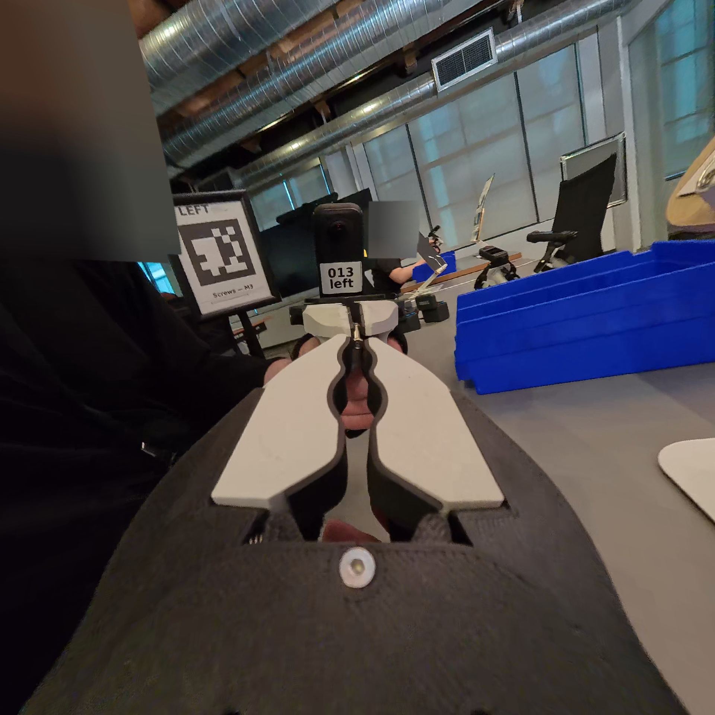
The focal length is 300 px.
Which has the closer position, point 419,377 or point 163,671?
point 163,671

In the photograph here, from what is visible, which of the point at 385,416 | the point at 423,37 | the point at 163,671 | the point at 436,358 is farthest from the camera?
the point at 423,37

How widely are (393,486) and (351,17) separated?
3.856 metres

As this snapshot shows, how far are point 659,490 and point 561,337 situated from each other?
17.1 cm

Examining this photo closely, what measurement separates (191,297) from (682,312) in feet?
2.902

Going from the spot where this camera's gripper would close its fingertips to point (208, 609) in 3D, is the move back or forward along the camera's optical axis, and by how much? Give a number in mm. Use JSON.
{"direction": "back", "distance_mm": 100}

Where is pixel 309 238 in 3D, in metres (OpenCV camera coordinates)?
(-0.640, -1.596, 4.012)

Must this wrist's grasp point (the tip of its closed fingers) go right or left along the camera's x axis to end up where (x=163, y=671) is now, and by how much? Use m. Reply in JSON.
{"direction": "left", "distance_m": 0.026}

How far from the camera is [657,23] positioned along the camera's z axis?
340.7cm

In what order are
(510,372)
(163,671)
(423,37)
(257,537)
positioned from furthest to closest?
1. (423,37)
2. (510,372)
3. (257,537)
4. (163,671)

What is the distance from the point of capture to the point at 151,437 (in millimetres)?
287

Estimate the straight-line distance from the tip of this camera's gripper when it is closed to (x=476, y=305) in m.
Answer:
0.441

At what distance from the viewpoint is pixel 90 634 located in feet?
0.150

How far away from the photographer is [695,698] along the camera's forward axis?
0.376 ft

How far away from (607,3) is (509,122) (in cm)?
126.2

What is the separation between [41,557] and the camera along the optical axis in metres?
0.190

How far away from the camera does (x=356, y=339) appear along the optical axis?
15.4cm

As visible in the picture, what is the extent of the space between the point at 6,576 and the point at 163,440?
13.1 cm

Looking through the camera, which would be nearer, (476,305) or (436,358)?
(476,305)

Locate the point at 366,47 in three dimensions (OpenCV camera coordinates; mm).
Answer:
(78, -2774, 2688)

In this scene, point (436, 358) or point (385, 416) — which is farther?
point (436, 358)

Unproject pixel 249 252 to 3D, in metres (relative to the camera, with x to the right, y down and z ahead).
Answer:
(-0.303, -0.294, 0.840)

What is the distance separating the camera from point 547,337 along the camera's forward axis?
0.330 m

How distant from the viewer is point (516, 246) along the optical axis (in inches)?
184.72

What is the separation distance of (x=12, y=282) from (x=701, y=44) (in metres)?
6.479

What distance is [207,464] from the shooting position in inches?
2.81

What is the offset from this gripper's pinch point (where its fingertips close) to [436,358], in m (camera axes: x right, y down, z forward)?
(0.153, 0.009, 0.440)
